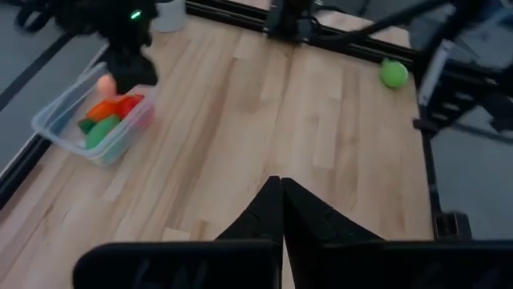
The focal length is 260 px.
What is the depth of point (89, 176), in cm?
44.9
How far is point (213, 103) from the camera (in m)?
0.56
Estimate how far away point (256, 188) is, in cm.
48.0
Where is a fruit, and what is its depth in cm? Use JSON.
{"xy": [94, 135], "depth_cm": 43.4}
